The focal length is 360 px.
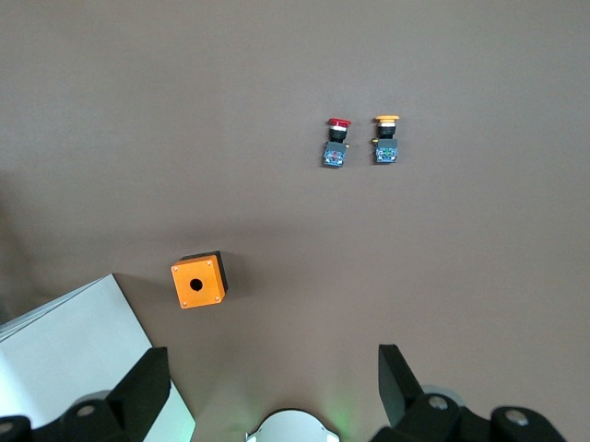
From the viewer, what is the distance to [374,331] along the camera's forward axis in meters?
0.679

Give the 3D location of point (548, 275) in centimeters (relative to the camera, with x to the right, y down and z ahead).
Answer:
(46.5, 9.9, 65.2)

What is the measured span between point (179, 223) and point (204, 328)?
20.8cm

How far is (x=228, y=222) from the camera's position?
0.645m

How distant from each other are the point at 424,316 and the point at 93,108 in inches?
27.76

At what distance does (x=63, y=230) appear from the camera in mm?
653

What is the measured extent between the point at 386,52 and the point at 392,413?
1.928 feet

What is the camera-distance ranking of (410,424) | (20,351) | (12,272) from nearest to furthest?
(410,424), (20,351), (12,272)

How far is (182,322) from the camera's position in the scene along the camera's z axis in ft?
2.238

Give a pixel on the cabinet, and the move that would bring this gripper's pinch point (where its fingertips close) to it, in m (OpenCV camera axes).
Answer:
(64, 342), offset (-0.309, 0.105, 0.323)

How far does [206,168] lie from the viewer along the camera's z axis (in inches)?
24.72

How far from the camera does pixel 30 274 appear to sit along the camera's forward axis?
2.194 feet

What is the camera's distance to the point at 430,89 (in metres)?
0.595

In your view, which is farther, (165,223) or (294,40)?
(165,223)

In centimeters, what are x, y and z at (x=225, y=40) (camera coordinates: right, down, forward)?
(-11.9, -30.1, 58.8)

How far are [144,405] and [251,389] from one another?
641 millimetres

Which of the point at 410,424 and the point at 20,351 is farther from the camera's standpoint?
the point at 20,351

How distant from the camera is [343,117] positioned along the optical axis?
60.6 cm
